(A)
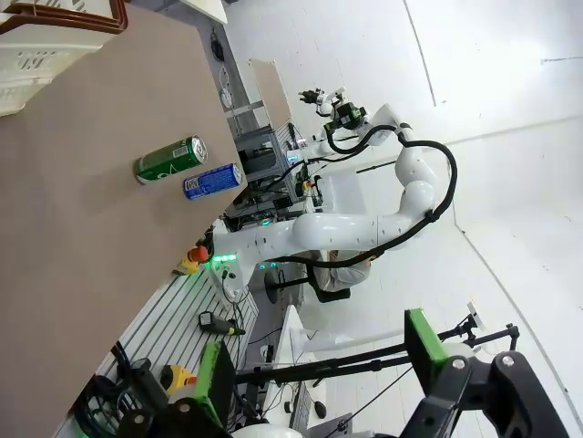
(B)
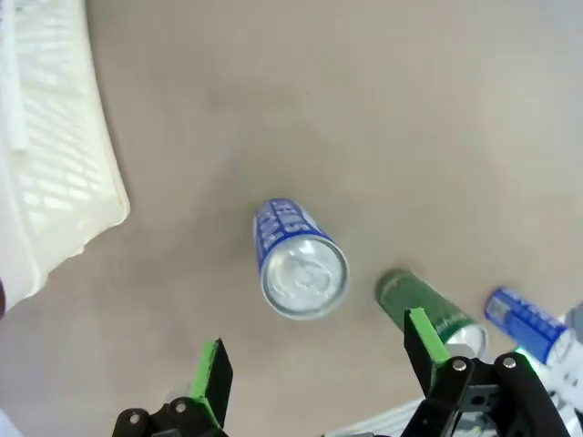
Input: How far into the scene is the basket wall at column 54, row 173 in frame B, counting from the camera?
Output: 0.17 metres
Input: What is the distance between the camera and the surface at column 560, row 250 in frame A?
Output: 3.04 metres
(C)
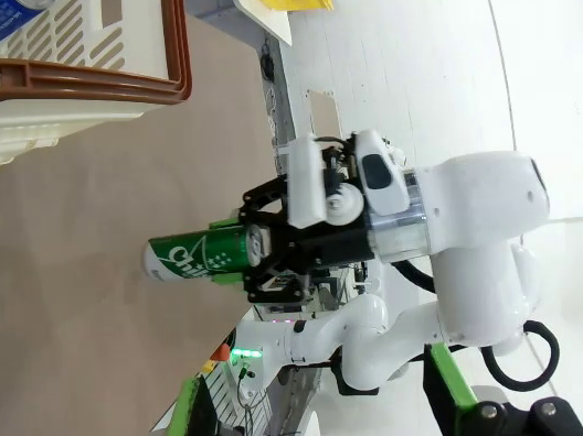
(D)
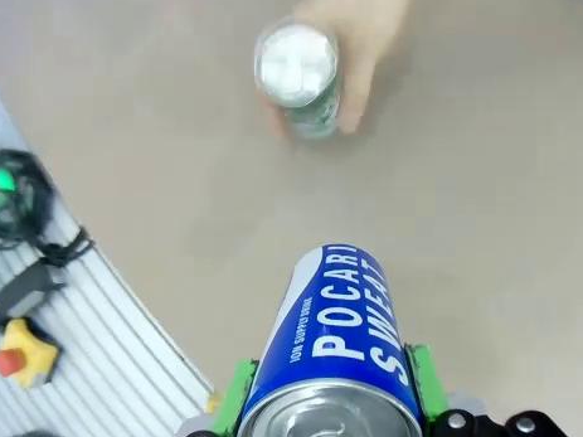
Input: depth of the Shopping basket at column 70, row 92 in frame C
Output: 0.14 metres
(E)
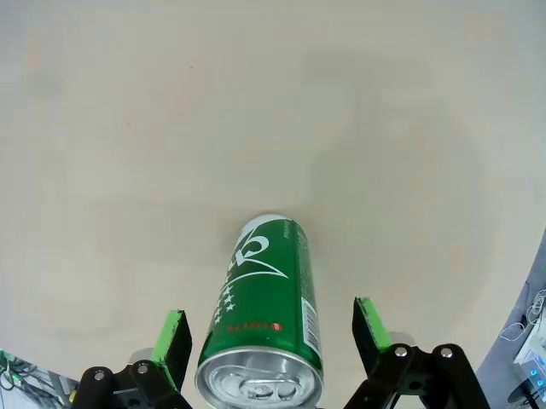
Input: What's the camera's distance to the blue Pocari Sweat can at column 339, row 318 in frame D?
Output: 0.15 metres
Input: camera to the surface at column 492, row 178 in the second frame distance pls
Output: 0.35 metres
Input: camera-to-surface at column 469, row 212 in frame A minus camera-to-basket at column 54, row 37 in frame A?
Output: 4.17 metres
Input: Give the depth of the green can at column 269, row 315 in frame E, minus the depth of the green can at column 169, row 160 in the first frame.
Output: -0.40 metres
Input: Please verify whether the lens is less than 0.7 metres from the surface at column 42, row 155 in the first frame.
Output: yes
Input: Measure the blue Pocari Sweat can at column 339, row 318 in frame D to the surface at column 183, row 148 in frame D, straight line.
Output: 0.37 metres
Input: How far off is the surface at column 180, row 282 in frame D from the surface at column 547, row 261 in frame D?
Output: 0.36 metres
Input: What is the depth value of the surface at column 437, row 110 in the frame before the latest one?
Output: 0.40 metres
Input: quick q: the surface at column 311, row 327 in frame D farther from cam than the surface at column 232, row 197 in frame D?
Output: no
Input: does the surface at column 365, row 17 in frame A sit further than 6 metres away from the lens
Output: no
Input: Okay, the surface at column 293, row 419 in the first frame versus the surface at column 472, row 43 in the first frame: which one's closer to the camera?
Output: the surface at column 293, row 419 in the first frame
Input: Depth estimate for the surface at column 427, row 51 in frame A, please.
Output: 3.68 metres
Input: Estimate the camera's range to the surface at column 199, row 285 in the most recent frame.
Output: 0.26 metres
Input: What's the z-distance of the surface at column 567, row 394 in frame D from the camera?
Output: 0.36 metres
